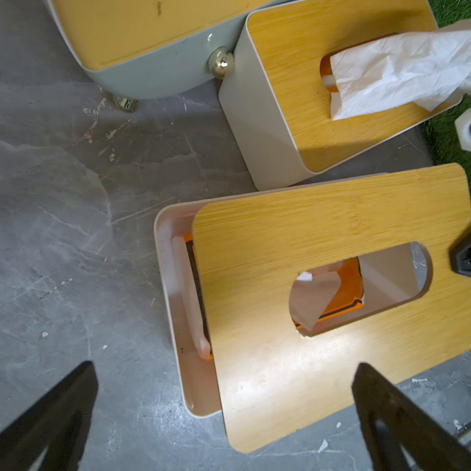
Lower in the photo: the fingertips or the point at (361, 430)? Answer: the point at (361, 430)
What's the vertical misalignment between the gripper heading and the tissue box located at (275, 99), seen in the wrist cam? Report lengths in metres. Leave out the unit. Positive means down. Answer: -0.080
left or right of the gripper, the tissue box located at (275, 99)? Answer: right
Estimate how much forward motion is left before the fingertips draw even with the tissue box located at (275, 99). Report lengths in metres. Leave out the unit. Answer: 0.158
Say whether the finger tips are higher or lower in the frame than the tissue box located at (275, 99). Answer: lower
